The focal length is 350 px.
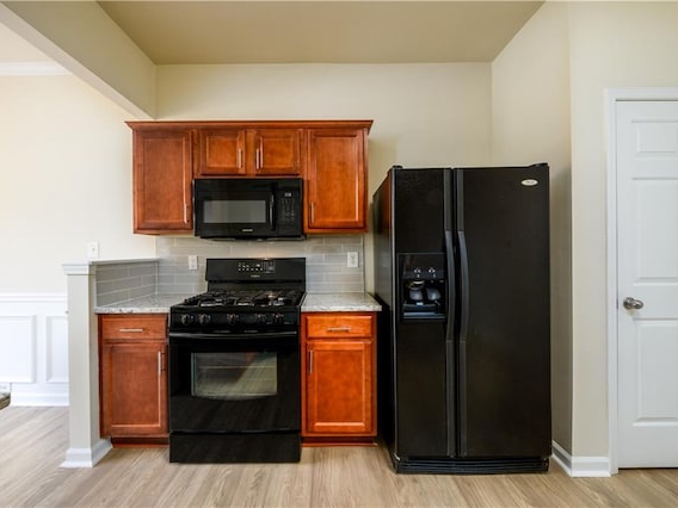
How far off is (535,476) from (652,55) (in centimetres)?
245

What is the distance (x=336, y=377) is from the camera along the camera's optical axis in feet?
7.19

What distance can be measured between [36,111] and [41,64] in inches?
14.6

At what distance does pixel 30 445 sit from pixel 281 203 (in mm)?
2312

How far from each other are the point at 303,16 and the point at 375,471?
2.84 metres

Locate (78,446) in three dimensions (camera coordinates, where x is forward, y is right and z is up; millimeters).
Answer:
(2032, -1566, -1156)

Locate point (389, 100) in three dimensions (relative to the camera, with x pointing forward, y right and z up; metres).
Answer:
(2.91, 0.41, 1.26)

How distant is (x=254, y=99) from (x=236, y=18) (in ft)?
2.12

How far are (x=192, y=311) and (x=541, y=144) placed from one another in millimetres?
2424

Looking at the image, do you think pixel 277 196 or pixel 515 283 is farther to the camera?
pixel 277 196

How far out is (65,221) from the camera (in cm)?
281

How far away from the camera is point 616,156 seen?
80.6 inches

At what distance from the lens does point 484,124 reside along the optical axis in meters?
2.94

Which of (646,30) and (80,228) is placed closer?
(646,30)

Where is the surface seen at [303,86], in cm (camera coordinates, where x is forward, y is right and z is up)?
(285, -29, 137)

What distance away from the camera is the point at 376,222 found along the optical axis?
2.63 meters

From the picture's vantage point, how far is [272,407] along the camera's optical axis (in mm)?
2123

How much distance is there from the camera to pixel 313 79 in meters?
2.86

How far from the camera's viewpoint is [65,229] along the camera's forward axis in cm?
281

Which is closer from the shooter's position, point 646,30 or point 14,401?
point 646,30

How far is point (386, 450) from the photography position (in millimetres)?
2256
